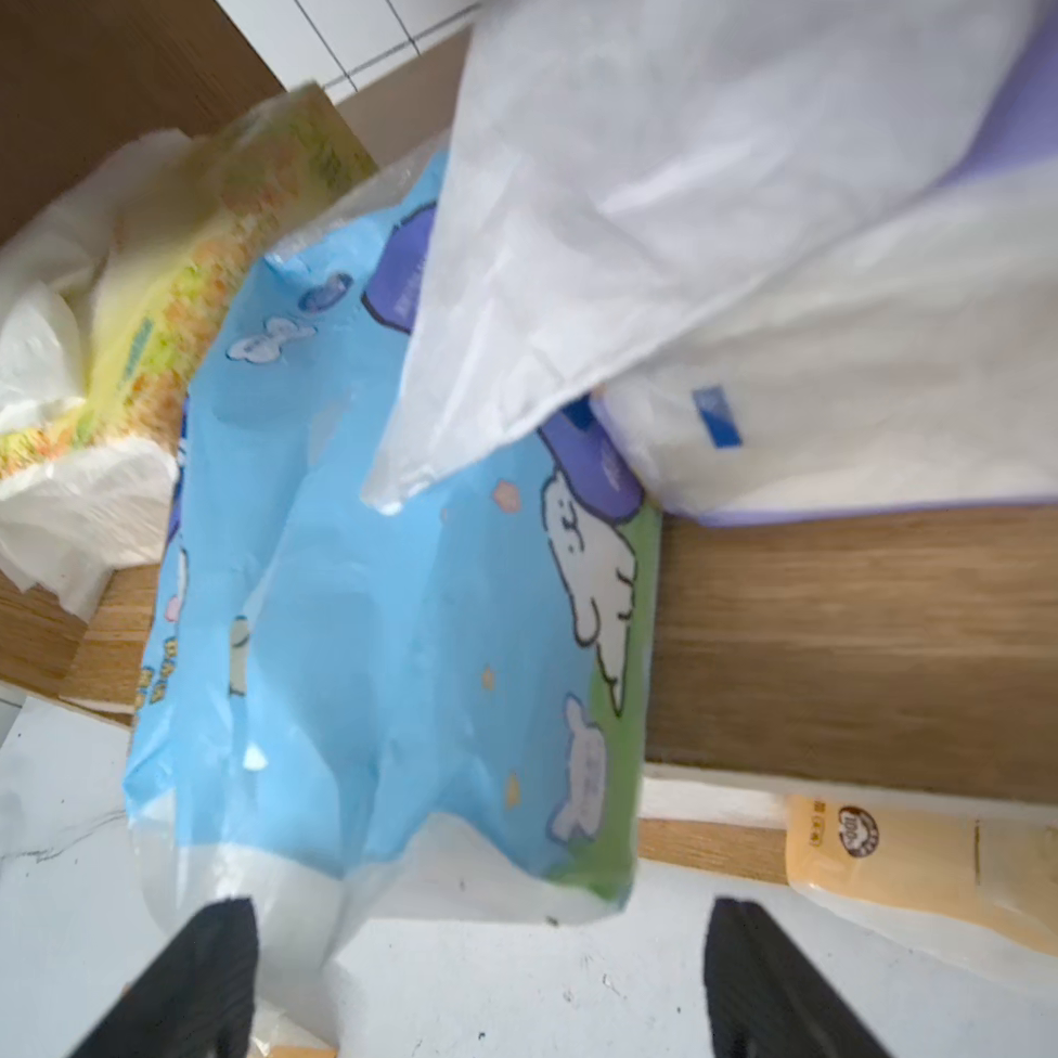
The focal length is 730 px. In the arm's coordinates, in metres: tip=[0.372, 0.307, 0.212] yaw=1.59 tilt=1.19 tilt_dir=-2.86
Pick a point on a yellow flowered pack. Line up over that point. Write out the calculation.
Yellow flowered pack: at (258, 180)
Going straight down, the gripper lands at: (823, 1045)
Offset right in the image ≈ -0.050 m
Offset up in the image ≈ 0.167 m
Image right, in the arm's axes = (cos(yaw), sin(yaw)) = (cos(1.59), sin(1.59)) = (-0.019, 1.000)
Image up, in the arm's axes = (-sin(yaw), cos(yaw)) = (-1.000, -0.019)
Move = offset right · image right + offset up · image up = -0.050 · (-0.019, 1.000) + 0.167 · (-1.000, -0.019) = (-0.166, -0.053) m
New position = tip + move = (0.372, 0.307) + (-0.166, -0.053) = (0.206, 0.254) m
Distance to move = √((-0.166)² + (-0.053)²) = 0.174 m
Already lined up (within 0.02 m)? 0.174 ≥ 0.02, so no
